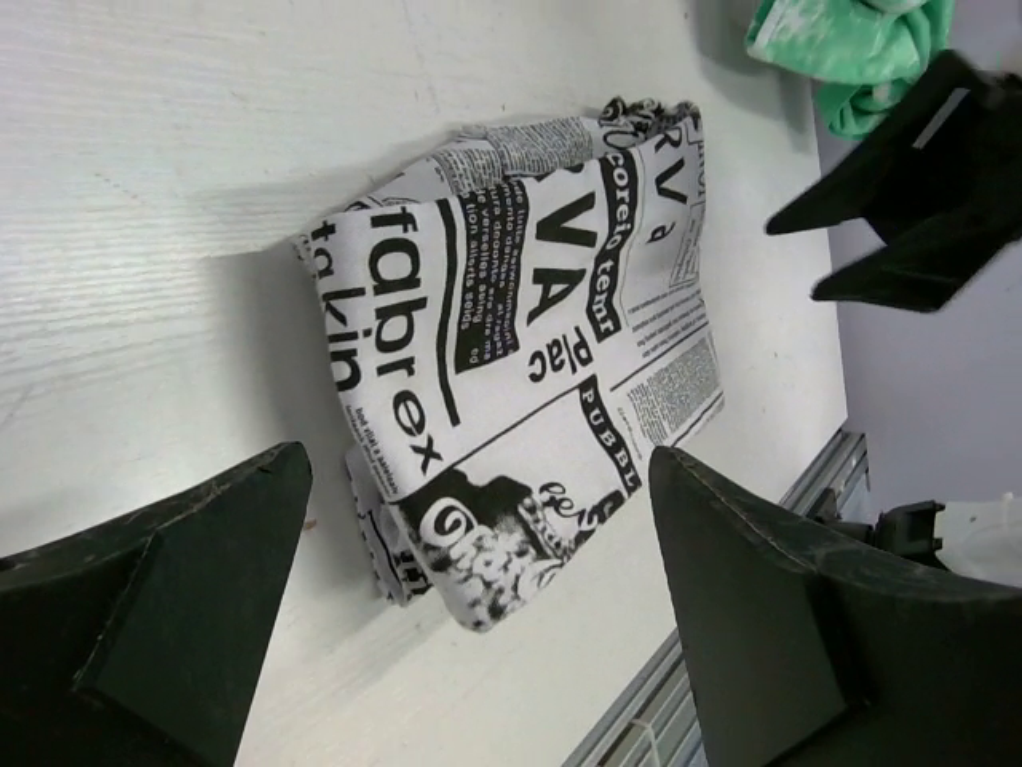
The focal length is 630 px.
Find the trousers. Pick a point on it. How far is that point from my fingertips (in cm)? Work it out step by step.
Where the fingertips would meet: pixel (476, 460), depth ~ 14.9 cm
Trousers: pixel (527, 336), depth ~ 29.9 cm
Ahead = object depth - fingertip depth = 29.9 - 14.9 = 15.0 cm
Right of the fingertips ~ 1.9 cm
Down from the fingertips ~ -4.2 cm
Total distance = sqrt(ahead**2 + right**2 + down**2) = sqrt(15.0**2 + 1.9**2 + (-4.2)**2) = 15.7 cm
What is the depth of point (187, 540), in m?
0.10
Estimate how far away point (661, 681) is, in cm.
46.9
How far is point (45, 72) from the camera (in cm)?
19.3
